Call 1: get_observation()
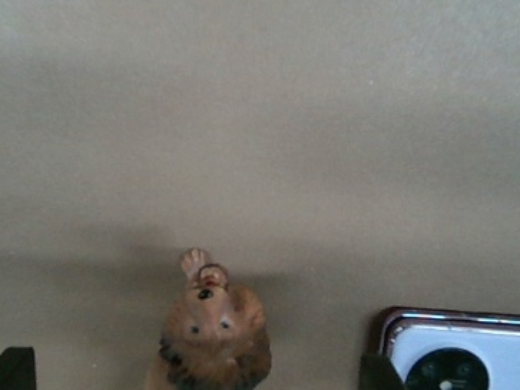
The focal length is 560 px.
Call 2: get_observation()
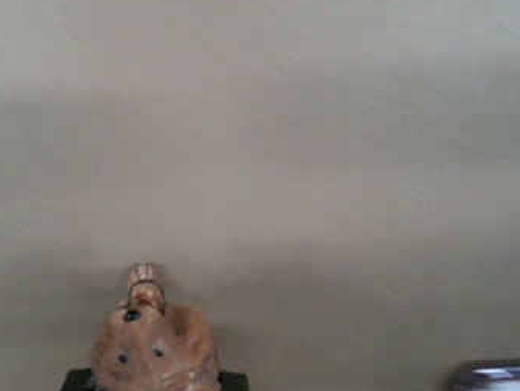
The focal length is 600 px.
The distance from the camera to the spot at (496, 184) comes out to 0.197 m.
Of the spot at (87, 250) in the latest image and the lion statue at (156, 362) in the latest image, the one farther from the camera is the spot at (87, 250) in the latest image.
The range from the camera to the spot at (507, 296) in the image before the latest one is 0.220 m.
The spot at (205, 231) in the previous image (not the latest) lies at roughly 0.209 m from the camera.
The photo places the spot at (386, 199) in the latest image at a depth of 0.195 m.
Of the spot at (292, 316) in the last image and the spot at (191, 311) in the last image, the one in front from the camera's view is the spot at (191, 311) in the last image.
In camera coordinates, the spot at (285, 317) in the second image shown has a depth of 0.200 m.
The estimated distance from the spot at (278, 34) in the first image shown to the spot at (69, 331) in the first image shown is 0.138 m.
